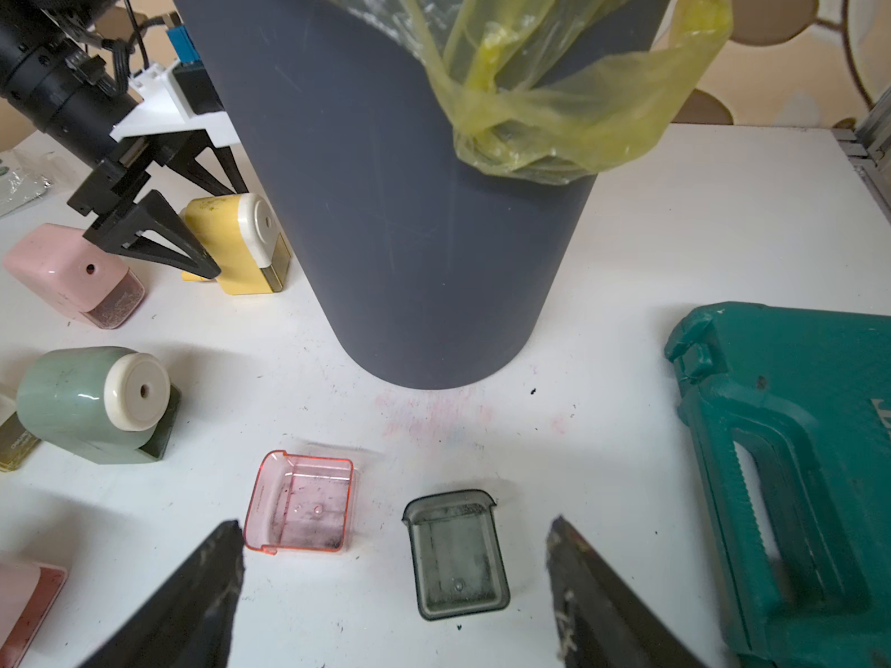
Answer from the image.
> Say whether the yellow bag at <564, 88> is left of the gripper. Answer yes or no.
no
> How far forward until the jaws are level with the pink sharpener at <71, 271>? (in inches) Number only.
9.5
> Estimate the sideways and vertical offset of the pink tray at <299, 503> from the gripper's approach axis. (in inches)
2.7 left / 5.2 down
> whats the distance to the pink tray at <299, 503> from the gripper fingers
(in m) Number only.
0.194
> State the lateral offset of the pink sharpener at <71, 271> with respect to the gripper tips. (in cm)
27.6 left
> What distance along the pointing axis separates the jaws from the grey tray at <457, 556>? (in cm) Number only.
9.1
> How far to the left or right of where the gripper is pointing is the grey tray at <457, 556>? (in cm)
3.8 right
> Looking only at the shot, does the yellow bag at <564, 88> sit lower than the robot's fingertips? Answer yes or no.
no
